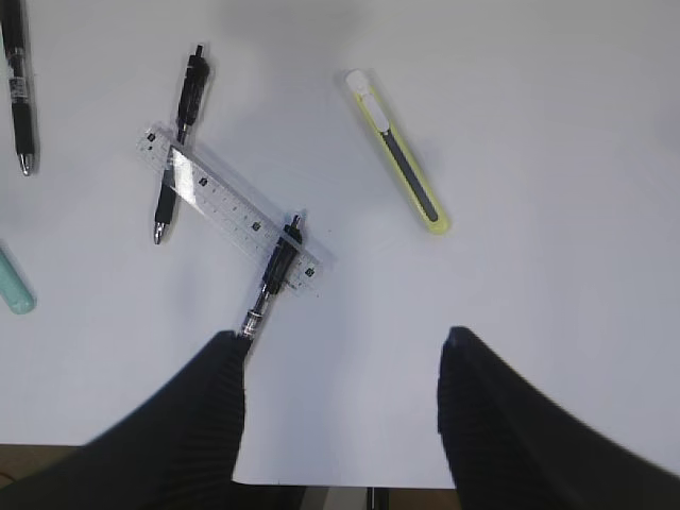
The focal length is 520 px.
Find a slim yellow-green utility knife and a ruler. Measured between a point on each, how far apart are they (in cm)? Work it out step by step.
Slim yellow-green utility knife: pixel (407, 169), depth: about 36.0 cm
Ruler: pixel (199, 185), depth: about 37.1 cm
Gap across the image: about 14.7 cm
Depth gap = 37.1 - 36.0 = 1.1 cm
Straight-line distance = sqrt(gap across the image^2 + depth gap^2) = sqrt(14.7^2 + 1.1^2) = 14.7 cm
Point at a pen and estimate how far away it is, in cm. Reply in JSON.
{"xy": [197, 68], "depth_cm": 37.5}
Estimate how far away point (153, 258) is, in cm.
38.2
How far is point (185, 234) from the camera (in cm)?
38.1
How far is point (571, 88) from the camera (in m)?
0.358
